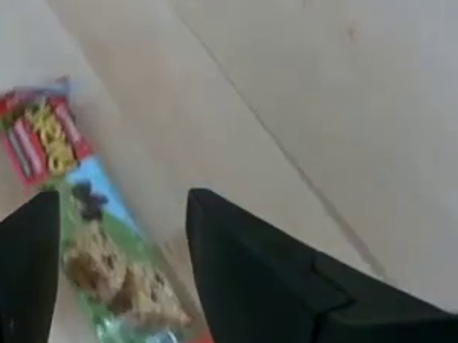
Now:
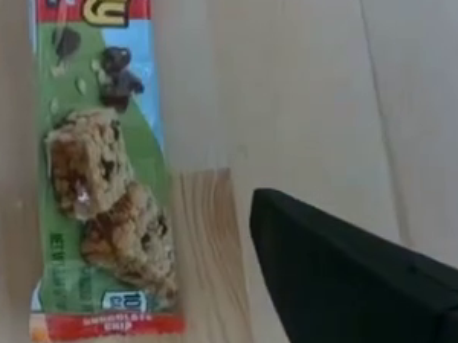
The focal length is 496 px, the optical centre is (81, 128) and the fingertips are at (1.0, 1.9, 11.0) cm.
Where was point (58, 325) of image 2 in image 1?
out of view
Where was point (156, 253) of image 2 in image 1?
[164, 301]
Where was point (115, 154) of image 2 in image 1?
[109, 250]
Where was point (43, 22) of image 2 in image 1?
[28, 187]
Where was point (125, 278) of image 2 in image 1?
[153, 328]
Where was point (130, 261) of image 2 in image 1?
[150, 314]
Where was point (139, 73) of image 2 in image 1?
[101, 190]
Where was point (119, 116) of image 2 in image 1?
[101, 224]
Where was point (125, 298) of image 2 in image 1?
[161, 340]
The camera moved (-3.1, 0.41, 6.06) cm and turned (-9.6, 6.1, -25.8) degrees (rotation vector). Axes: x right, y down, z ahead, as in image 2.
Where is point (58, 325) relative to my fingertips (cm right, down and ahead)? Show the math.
Match in image 1: out of view, so can't triangulate
Depth by eye ~ 12.4 cm
Right of the camera = (x - centre x) * depth / focal length = (58 - 81) * 12.4 / 496 = -0.6 cm
Down from the camera = (y - centre y) * depth / focal length = (325 - 128) * 12.4 / 496 = 4.9 cm
From the fingertips = (right, down, depth) - fingertips = (-0.6, 4.9, 12.4) - (1.0, 1.9, 11.0) = (-1.6, 3.0, 1.4) cm
Between the fingers? no
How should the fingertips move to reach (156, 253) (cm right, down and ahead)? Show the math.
Match in image 1: (164, 301)
Lens distortion: small
Without the rotation = (164, 301) rotated by (9.6, -6.1, 25.8) degrees = (48, 220)
Disparity in x = 48 - 156 = -108 px
Pixels from centre = 48 - 81 = -33 px
Depth = (focal length * move right - pixels from centre * move ahead) / disparity = (496 * (-3.1) - (-33) * 6.06) / (-108) = (-1537.6 - (-199.98)) / (-108) = -1337.62 / (-108) = 12.4 cm
Right of the camera = (x - centre x) * depth / focal length = (156 - 81) * 12.4 / 496 = 1.9 cm
Down from the camera = (y - centre y) * depth / focal length = (253 - 128) * 12.4 / 496 = 3.1 cm
From the fingertips = (right, down, depth) - fingertips = (1.9, 3.1, 12.4) - (1.0, 1.9, 11.0) = (0.9, 1.2, 1.4) cm
Between the fingers? maybe
